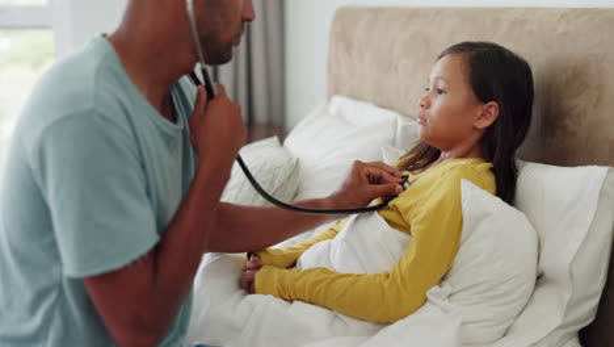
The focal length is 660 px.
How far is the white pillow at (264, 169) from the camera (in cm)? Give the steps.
Edge pixels: (227, 182), (300, 182)
Actual size: about 21.3 cm
Size in the image = 300 - 227 = 73 px
Depth = focal length * actual size / size in the image = 660 * 21.3 / 73 = 192.6 cm
